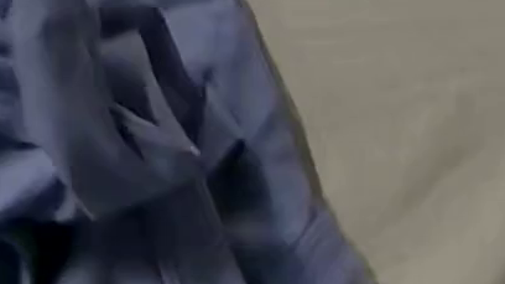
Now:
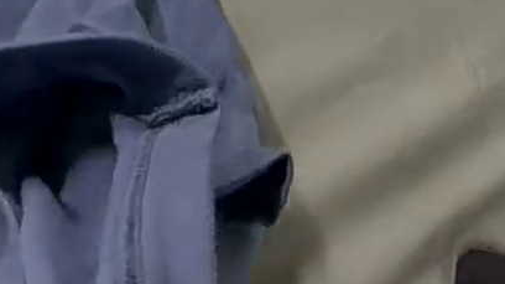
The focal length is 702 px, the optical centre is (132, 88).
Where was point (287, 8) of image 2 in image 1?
[328, 89]
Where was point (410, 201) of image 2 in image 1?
out of view
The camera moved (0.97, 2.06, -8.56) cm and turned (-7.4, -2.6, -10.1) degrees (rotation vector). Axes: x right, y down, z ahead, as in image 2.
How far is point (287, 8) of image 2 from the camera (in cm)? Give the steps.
In image 1: (328, 89)
Lens distortion: small
Without the rotation = (328, 89) rotated by (7.4, 2.6, 10.1) degrees = (369, 36)
Parallax in x = 369 - 287 = 82 px
Pixels from centre = 369 - 132 = 237 px
Depth = (focal length * move right - pixels from centre * move ahead) / parallax = (702 * 0.97 - 237 * (-8.56)) / 82 = (680.94 - (-2028.72)) / 82 = 2709.66 / 82 = 33.0 cm
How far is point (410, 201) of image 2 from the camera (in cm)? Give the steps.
In image 1: out of view, so can't triangulate
Depth by eye ~ 27.6 cm
